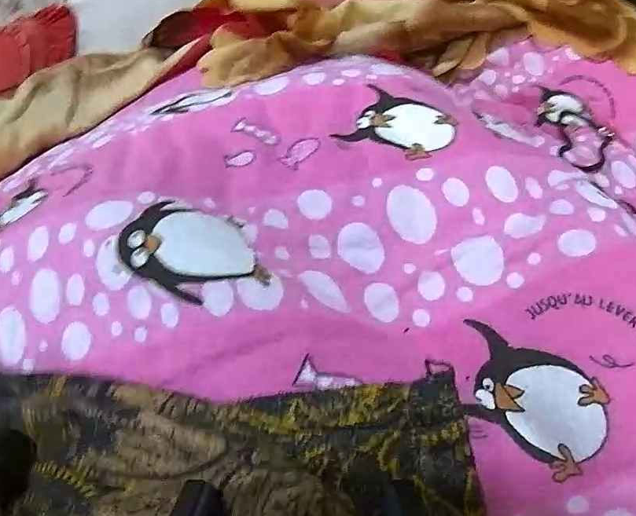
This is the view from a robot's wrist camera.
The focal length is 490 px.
* **camera depth of the garment near (299, 457):** 10.6 cm.
* **larger camera distance the pink blanket near (574, 236) or the surface at (96, 12):** The surface at (96, 12).
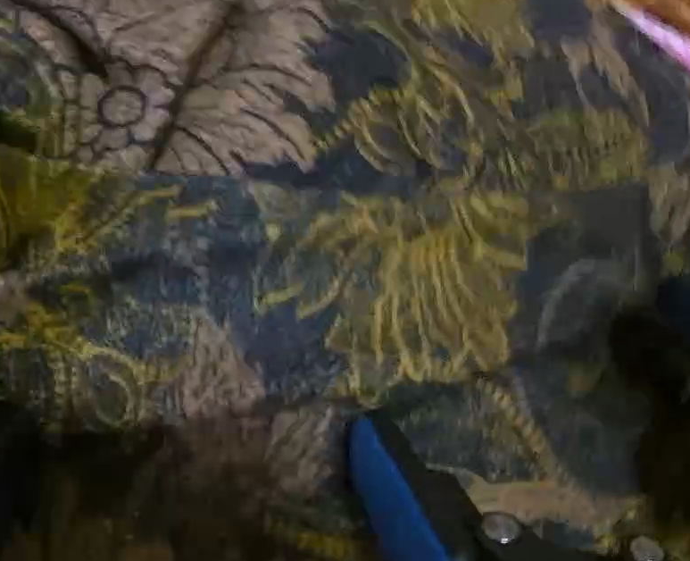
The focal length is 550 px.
* **camera depth of the surface at (225, 262):** 12.0 cm.
* **larger camera distance the surface at (24, 196) or the surface at (514, 552):** The surface at (24, 196).
